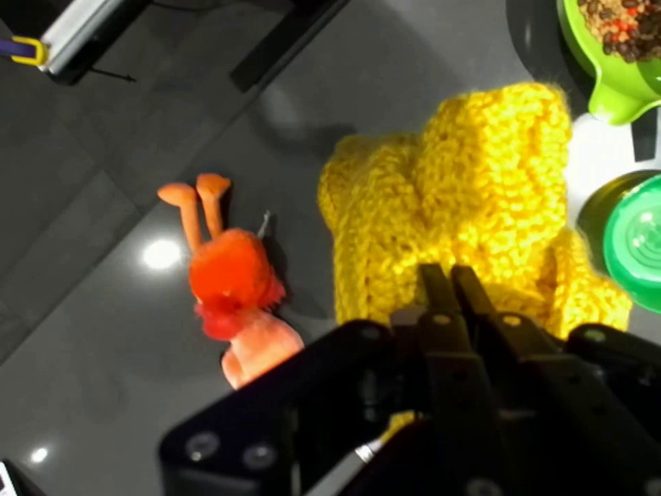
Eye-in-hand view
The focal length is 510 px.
Question: Compute the depth of the spot at <534, 289> in camera coordinates. In inches, please.
Answer: It's roughly 6.5 inches from the lens.

Question: When you look at this photo, can you tell me which of the two, the spot at <265, 282> or the spot at <99, 307>, is positioned farther away from the camera that took it?
Answer: It's the spot at <99, 307>.

Question: I want to know how far the spot at <588, 55> is from the camera. In inches, please.
Answer: Looks like 14.1 inches.

Question: For this image, is the camera closer to the spot at <72, 255> or not, when compared with the spot at <380, 451>? Return a boolean.
Answer: false

Question: Estimate the true distance between the spot at <588, 55> and the spot at <89, 81>. In inches, please.
Answer: Straight line: 59.0 inches.

Question: What is the depth value of the spot at <89, 81>? In inches, please.
Answer: I'd say 59.7 inches.

